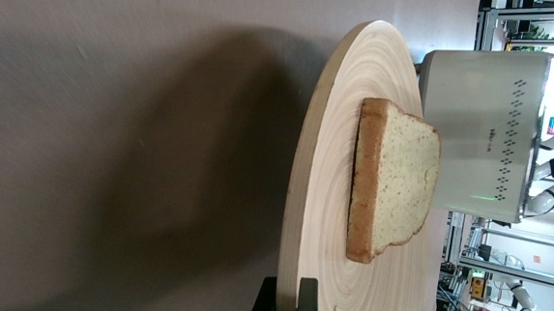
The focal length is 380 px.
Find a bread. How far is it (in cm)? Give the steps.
Location: (398, 145)
Endpoints: (387, 246), (402, 111)
Apparent size = √((402 - 387)² + (246 - 111)²) = 136 px
Physical size ≈ 9.2 cm
Distance from the camera = focal length · physical size / apparent size = 380 · 9.2 / 136 = 25.7 cm
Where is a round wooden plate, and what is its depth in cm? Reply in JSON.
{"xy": [379, 294], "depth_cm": 29.2}
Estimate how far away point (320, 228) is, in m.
0.209
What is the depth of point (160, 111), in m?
0.170
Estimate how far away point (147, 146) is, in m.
0.167
